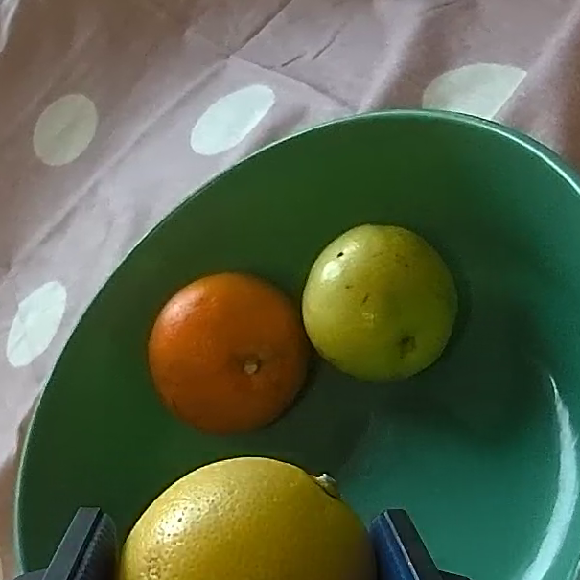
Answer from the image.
Input: Is the smaller yellow-green fruit @ (381, 301) thinner than 10 cm in width? Return a boolean.
Output: True
Input: left or right: which way should the smaller yellow-green fruit @ (381, 301) move to be centred horizontally in the shot?
Output: Left.
